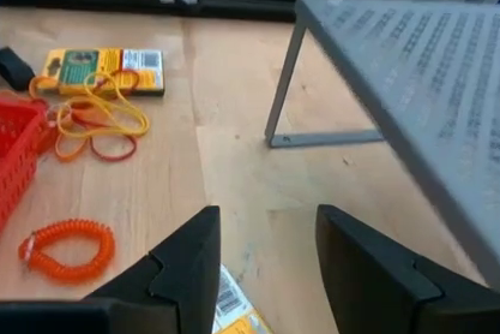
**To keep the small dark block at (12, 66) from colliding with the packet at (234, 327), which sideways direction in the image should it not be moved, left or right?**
Right

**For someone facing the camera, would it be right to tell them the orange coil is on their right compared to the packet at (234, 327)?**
Yes

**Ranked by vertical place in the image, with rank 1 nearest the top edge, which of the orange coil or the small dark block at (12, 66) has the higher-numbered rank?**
The orange coil

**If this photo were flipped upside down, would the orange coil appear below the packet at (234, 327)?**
Yes

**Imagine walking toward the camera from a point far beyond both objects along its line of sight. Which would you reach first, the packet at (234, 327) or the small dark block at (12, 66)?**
The small dark block

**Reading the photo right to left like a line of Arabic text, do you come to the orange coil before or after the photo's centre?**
After

